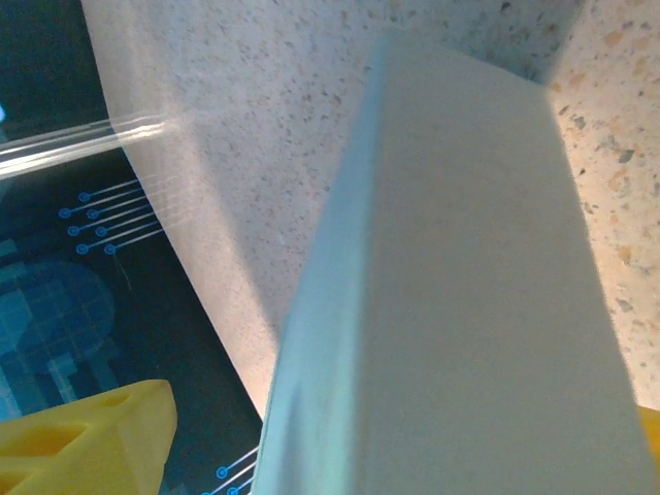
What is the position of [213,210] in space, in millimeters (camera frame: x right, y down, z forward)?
(-108, -37, 369)

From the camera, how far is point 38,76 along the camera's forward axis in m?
0.598

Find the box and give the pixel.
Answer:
(464, 340)

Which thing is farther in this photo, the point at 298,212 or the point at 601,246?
the point at 298,212

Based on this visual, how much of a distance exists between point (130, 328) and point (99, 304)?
65 millimetres

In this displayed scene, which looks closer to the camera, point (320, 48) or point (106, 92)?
point (320, 48)

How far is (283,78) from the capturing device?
0.180m

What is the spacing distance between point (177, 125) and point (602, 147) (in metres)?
0.343

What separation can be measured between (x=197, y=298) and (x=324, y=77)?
0.652m

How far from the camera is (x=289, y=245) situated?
0.835 feet

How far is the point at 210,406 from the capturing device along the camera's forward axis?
0.691 m

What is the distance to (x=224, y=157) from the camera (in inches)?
11.27

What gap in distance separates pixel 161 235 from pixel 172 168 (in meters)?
0.345

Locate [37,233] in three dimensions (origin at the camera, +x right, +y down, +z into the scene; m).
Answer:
(-0.500, -0.031, 0.679)

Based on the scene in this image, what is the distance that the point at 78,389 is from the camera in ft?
2.073

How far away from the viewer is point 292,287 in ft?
0.912

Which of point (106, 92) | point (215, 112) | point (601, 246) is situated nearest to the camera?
point (601, 246)

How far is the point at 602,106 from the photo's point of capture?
0.271 feet
